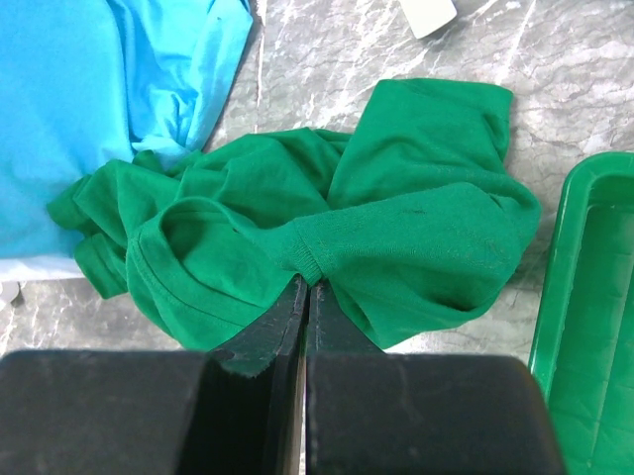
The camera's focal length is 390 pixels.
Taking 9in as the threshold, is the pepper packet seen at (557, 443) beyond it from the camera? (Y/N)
I don't see the pepper packet anywhere in the frame.
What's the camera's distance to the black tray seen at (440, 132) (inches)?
I can't find the black tray in this picture.
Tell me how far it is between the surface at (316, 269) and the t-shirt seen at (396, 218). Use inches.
It's about 1.8in.
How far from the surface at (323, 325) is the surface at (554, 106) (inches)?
Roughly 9.3in in a straight line.
